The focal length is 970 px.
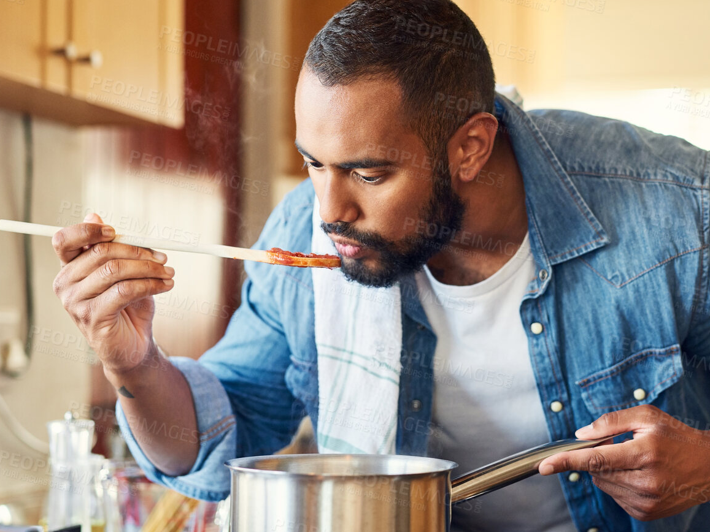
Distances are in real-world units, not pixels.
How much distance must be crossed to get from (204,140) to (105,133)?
0.52m

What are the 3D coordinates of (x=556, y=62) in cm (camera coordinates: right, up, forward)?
(65, 65, 310)

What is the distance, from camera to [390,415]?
3.98 feet

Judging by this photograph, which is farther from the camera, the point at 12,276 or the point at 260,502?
the point at 12,276

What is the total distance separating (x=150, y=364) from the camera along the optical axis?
110cm

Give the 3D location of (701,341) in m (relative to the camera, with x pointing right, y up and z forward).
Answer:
(0.43, -0.09, 1.18)

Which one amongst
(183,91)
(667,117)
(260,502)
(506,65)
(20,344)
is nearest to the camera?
(260,502)

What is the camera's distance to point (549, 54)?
302 centimetres

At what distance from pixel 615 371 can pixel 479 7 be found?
181 centimetres

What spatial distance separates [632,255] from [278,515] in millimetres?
632

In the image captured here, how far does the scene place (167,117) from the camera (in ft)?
5.78

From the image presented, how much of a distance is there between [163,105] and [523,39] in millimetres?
1465

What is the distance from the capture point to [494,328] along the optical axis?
1226 mm

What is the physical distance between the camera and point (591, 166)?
4.02 feet

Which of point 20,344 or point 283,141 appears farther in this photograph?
point 283,141

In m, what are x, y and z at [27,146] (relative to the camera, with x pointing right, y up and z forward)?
(-0.57, 0.21, 1.73)

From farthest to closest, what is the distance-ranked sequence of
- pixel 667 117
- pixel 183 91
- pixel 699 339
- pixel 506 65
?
pixel 667 117
pixel 506 65
pixel 183 91
pixel 699 339

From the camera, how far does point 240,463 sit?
0.77m

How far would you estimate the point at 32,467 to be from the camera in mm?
1740

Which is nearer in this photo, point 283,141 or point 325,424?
point 325,424

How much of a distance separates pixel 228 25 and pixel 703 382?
6.03 ft

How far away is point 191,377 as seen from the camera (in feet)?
3.87

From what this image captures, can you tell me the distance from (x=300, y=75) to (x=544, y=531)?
65cm
